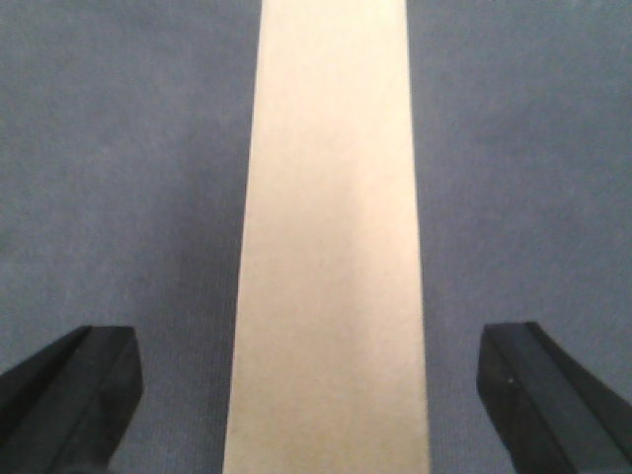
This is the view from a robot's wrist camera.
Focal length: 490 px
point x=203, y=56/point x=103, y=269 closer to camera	Point x=103, y=269.
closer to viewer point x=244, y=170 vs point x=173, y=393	Point x=173, y=393.
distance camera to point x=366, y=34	18 cm.
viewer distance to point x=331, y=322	14 cm.
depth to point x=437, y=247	30 cm.
